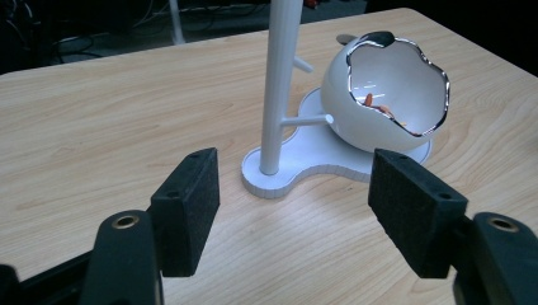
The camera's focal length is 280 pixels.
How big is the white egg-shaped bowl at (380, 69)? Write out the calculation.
Real size: about 12.2 cm
Opposite edges: (340, 52), (428, 140)
Apparent size = sqrt((428 - 340)^2 + (140 - 52)^2) = 124 px
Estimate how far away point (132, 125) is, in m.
0.331
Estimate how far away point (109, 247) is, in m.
0.058
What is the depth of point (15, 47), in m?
1.096
